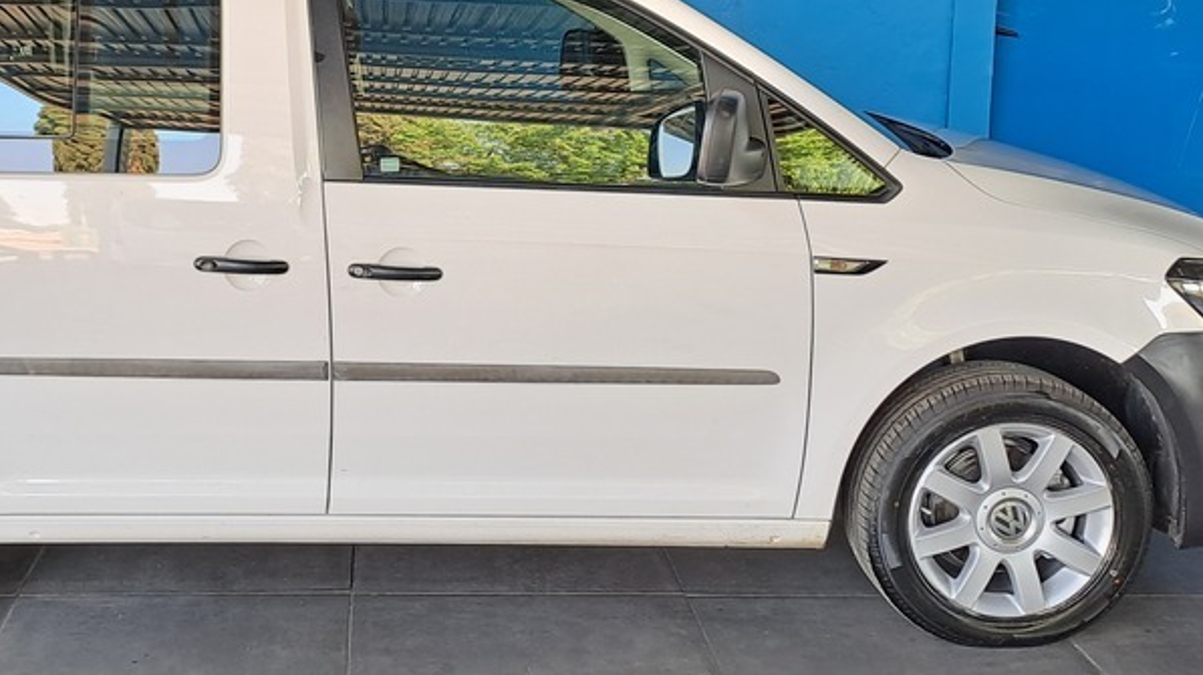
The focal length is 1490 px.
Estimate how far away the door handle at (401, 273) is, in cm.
313.3
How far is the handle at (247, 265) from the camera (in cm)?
313.0
